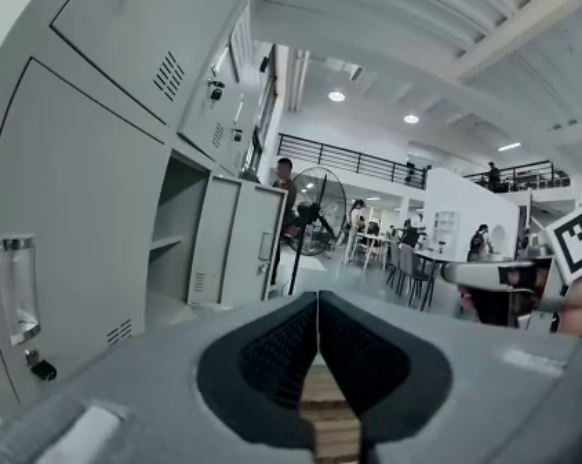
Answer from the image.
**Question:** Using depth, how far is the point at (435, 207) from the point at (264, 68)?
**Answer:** 6.02 m

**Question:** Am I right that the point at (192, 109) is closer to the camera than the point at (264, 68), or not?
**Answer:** Yes

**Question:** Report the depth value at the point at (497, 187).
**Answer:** 4.35 m

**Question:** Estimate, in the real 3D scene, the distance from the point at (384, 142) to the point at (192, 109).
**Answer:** 5.77 m

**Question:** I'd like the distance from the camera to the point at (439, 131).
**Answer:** 4.24 m

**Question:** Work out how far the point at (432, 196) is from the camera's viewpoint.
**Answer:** 5.53 m

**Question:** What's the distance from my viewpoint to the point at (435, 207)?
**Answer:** 5.47 m

